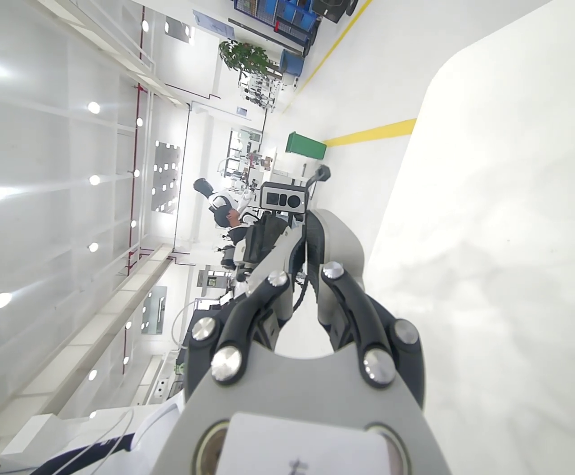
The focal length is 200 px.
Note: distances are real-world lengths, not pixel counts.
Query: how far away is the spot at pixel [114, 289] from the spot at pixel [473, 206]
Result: 7986 millimetres.
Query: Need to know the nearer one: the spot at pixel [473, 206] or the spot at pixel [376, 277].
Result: The spot at pixel [473, 206].
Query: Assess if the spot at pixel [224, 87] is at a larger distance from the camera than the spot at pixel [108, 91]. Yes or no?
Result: Yes.
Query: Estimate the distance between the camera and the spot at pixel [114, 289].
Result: 5642 millimetres.
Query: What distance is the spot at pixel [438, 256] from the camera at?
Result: 292 millimetres.
